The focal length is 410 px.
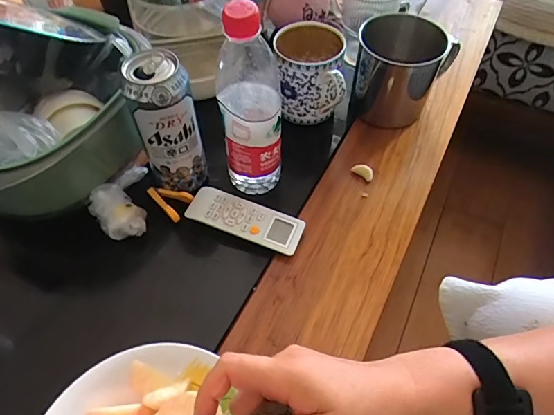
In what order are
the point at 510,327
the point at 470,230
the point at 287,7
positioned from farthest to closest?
1. the point at 470,230
2. the point at 287,7
3. the point at 510,327

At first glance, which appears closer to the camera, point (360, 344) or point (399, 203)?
point (360, 344)

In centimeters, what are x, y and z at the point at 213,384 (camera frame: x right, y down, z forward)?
(-3.9, 10.8, 25.2)

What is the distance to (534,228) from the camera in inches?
38.90

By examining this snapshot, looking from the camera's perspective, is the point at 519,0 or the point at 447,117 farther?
the point at 519,0

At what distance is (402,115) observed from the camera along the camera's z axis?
0.629 m

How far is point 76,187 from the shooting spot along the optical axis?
453mm

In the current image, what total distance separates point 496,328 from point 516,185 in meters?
0.721

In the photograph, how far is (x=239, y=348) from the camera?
1.356 ft

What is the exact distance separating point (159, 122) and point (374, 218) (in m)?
0.269

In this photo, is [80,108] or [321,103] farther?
[321,103]

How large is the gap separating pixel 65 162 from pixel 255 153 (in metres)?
0.202

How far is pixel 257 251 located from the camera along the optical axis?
47.2 cm

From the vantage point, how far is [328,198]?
1.710ft

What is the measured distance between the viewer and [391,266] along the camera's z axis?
1.500 feet

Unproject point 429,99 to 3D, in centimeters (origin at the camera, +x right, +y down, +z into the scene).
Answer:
(22.7, -16.0, 61.5)

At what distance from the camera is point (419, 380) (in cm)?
25.8

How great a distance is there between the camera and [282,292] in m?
0.440

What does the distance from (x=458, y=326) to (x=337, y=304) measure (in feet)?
0.395

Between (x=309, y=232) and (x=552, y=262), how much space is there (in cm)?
82.2

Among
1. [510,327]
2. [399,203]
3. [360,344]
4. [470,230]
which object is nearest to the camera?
[510,327]

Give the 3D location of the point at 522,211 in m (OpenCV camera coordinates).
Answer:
(0.584, 0.009, 0.982)

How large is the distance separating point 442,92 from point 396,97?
9.5cm
